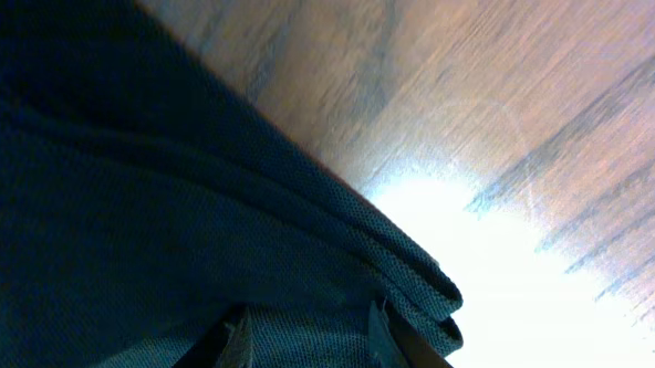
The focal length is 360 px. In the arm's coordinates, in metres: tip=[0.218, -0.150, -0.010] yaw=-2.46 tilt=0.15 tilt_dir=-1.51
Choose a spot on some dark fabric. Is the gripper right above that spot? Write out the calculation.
Dark fabric: pixel (149, 216)
Going straight down, the gripper lands at: (306, 326)
Gap right in the image ≈ -0.037 m
Gap up in the image ≈ 0.032 m
Image right, in the arm's axes = (cos(yaw), sin(yaw)) = (cos(-2.46), sin(-2.46)) = (-0.777, -0.630)
Image up, in the arm's axes = (-sin(yaw), cos(yaw)) = (0.630, -0.777)
Move = gap right * image right + gap up * image up = -0.037 * (-0.777, -0.630) + 0.032 * (0.630, -0.777) = (0.049, -0.002) m
Target = tip + move = (0.218, -0.150) + (0.049, -0.002) = (0.267, -0.152) m
Length of the move = sqrt(0.049^2 + (-0.002)^2) = 0.049 m
Lined up (within 0.02 m)? 0.049 >= 0.02, so no
